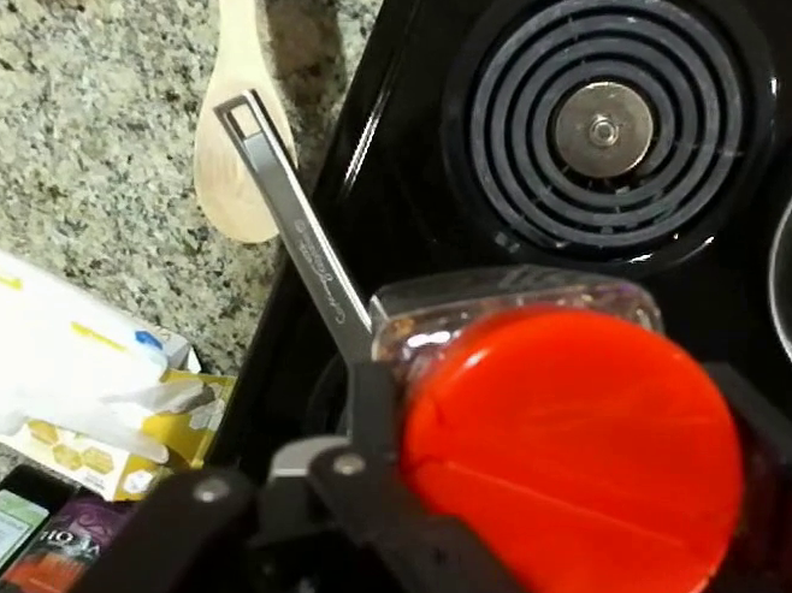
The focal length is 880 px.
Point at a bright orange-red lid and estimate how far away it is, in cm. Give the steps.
Pixel: (571, 445)
Opposite edges: (452, 342), (719, 563)
Span in the image = sqrt((719 - 452)^2 + (563 - 342)^2) = 347 px
Actual span ≈ 5.4 cm
Depth = focal length * actual span / span in the image = 880 * 5.4 / 347 = 13.7 cm
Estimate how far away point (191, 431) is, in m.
0.65
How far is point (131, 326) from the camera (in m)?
0.62
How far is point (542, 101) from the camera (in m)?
0.50
